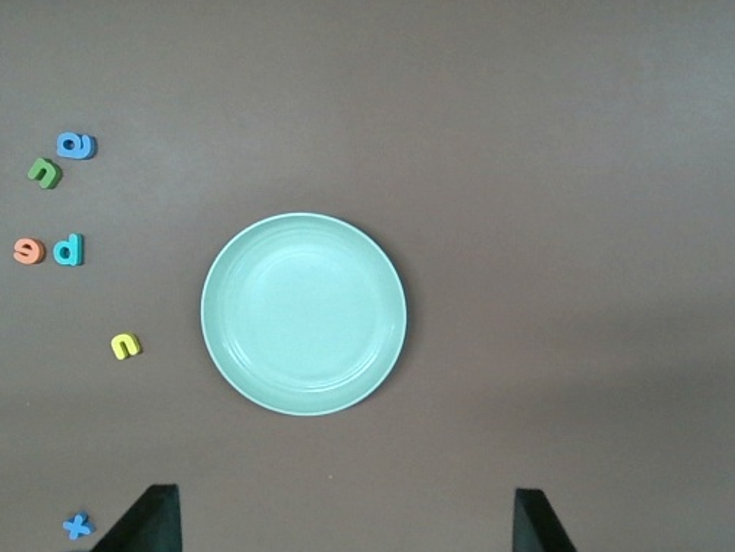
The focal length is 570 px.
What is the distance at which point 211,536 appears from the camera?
1.994 ft

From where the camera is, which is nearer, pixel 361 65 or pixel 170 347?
pixel 361 65

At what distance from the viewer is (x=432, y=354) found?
0.57 meters

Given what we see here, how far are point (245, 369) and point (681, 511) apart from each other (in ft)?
1.56

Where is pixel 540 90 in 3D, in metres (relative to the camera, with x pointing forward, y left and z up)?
(0.536, -0.164, 0.176)

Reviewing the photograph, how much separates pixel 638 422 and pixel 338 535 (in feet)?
1.10

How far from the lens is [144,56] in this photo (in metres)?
0.56

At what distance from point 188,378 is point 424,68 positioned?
388 millimetres

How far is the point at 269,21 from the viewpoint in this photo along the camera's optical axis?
21.47 inches

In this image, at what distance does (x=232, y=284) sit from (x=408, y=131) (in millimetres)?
226

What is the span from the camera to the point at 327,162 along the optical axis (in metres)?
0.56

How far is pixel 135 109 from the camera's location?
1.844 feet

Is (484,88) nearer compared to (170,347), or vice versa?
(484,88)

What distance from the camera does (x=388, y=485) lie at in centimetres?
58.8

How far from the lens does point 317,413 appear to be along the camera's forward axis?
56.0 cm

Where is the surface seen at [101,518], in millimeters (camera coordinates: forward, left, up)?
(614, 288, -263)

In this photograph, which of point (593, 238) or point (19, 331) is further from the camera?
point (19, 331)

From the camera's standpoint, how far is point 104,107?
0.56 metres

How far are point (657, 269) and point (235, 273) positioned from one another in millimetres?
415

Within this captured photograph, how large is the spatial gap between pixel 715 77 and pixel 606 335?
264mm

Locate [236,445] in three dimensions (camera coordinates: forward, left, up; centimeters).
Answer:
(59.4, 13.7, -17.8)
